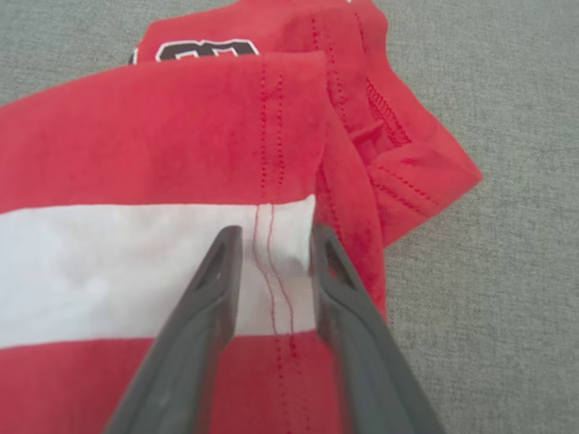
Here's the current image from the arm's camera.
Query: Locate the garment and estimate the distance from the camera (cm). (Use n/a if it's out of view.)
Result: 68,152, 12.2 cm
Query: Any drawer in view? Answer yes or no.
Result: No
